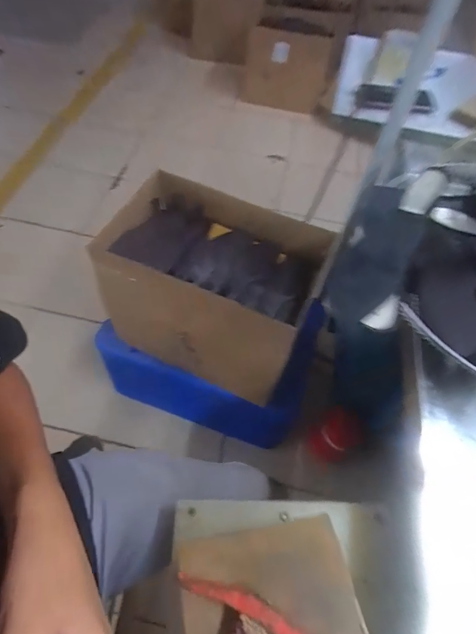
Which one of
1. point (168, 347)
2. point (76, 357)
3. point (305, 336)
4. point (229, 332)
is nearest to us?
point (229, 332)

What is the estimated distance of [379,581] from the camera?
46.0 centimetres

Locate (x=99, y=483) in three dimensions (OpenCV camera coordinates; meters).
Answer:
(-0.191, 0.231, 0.532)

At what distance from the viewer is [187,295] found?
0.759 m

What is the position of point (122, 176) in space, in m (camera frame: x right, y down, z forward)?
(-0.566, -0.687, 1.874)

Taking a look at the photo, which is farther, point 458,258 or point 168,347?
point 168,347

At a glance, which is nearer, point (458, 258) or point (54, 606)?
point (54, 606)

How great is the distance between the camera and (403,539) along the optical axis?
48.1cm

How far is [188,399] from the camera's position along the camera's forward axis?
1090 mm

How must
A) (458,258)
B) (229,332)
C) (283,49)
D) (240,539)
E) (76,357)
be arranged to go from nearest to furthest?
(240,539) → (458,258) → (229,332) → (76,357) → (283,49)

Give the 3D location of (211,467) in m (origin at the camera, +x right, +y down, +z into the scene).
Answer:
(-0.046, 0.263, 0.677)

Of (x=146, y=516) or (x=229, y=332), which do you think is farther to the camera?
(x=229, y=332)

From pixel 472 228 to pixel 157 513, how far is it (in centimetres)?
60.4

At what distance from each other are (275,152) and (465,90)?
1.172 metres

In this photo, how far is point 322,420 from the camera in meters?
1.154

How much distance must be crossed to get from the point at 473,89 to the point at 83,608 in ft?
4.109

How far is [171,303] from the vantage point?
0.806 m

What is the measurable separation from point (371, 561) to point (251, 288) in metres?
0.548

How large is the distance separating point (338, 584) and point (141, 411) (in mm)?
1417

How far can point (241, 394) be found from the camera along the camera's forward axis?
96.2 centimetres

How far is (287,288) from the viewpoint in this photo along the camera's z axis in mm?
855

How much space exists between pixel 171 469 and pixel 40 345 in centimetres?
112.8

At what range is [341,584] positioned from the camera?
0.336m
